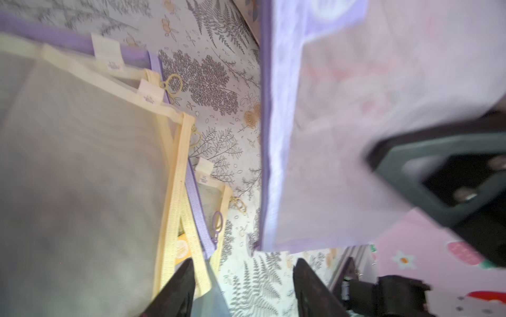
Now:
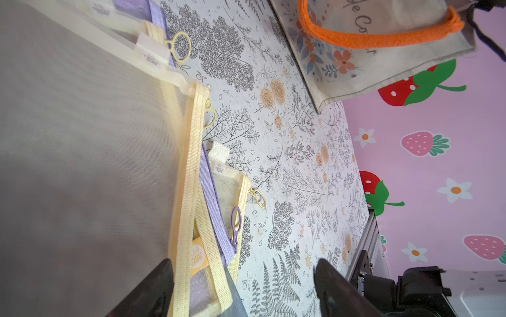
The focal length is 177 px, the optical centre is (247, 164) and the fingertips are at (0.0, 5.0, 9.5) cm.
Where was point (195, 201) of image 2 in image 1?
[181, 205]
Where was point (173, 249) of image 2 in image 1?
[162, 242]
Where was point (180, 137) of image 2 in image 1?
[170, 156]
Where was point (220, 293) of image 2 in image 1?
[200, 280]
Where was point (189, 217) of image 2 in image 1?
[175, 218]
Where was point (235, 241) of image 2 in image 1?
[216, 240]
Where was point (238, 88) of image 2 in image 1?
[223, 112]
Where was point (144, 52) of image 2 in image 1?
[144, 94]
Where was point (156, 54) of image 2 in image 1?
[153, 95]
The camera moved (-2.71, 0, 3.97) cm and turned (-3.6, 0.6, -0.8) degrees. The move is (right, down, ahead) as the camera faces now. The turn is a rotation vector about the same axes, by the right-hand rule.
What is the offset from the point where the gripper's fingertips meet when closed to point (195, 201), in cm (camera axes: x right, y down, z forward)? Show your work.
Match in image 1: (181, 205)
Lens distortion: small
Corrected for the turn = (181, 205) rotated by (3.6, -0.6, 0.8) degrees = (179, 193)
Shift in x = 179 - 195 = -16 px
Pixels from centre = 179 - 247 = -68 px
Depth = (focal length · move right - pixels from centre · move ahead) / shift = (177 · (-2.71) - (-68) · 3.97) / (-16) = (-479.67 - (-269.96)) / (-16) = -209.71 / (-16) = 13.1 cm
Right of the camera ≈ -3.8 cm
Down from the camera ≈ 2.5 cm
From the fingertips = (right, down, depth) - fingertips = (-3.8, 2.5, 13.1) - (0.0, 5.0, 9.5) = (-3.8, -2.5, 3.6) cm
Between the fingers? no
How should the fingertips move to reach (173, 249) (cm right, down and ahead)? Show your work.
Match in image 1: (162, 242)
Lens distortion: small
Corrected for the turn = (162, 242) rotated by (3.6, -0.6, 0.8) degrees = (161, 228)
Shift in y = 228 - 249 = -21 px
Pixels from centre = 228 - 164 = 64 px
Depth = (focal length · move down - pixels from centre · move ahead) / shift = (177 · 0 - 64 · 3.97) / (-21) = (0 - 254.08) / (-21) = -254.08 / (-21) = 12.1 cm
Right of the camera ≈ -5.0 cm
Down from the camera ≈ 5.4 cm
From the fingertips = (right, down, depth) - fingertips = (-5.0, 5.4, 12.1) - (0.0, 5.0, 9.5) = (-5.0, 0.4, 2.6) cm
Between the fingers? no
